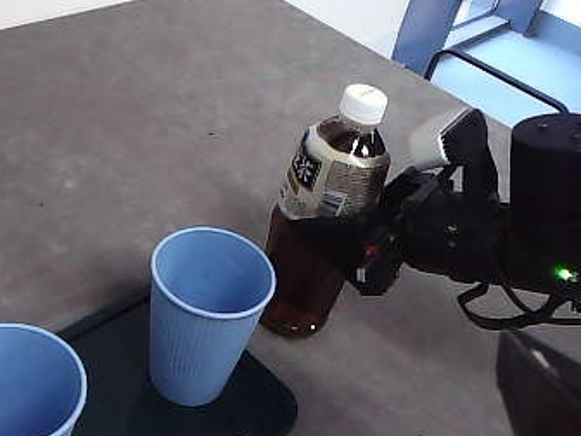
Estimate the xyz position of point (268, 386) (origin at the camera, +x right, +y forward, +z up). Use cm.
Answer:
(-1.7, 60.2, -12.7)

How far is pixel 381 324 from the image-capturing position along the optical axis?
698mm

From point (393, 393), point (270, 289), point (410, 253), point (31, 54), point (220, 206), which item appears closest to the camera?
point (270, 289)

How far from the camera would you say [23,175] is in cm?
72.1

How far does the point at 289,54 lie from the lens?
1.06 m

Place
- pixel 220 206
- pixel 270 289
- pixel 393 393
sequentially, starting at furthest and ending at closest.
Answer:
pixel 220 206 > pixel 393 393 > pixel 270 289

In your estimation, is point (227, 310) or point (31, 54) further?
point (31, 54)

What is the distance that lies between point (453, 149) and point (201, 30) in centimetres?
61.9

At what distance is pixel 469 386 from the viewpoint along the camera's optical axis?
67.2cm

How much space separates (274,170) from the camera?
84.0 centimetres

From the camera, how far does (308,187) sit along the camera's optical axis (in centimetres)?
56.3

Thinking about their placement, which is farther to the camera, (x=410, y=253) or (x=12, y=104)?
(x=12, y=104)

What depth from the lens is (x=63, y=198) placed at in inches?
28.04

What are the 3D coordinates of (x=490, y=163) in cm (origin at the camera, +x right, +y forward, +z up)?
(13.1, 53.6, 3.7)

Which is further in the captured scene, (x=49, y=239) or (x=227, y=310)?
(x=49, y=239)

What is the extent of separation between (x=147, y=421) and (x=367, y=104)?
0.877ft

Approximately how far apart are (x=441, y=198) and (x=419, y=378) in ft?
0.62

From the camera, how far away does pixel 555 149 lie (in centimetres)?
46.9

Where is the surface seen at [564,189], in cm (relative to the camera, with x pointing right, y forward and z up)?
(15.9, 48.0, 1.7)

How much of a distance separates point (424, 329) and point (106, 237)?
29.1cm

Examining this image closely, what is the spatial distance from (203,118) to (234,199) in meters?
0.15

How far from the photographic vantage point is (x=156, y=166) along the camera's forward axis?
787 millimetres

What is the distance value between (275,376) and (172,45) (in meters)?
0.54
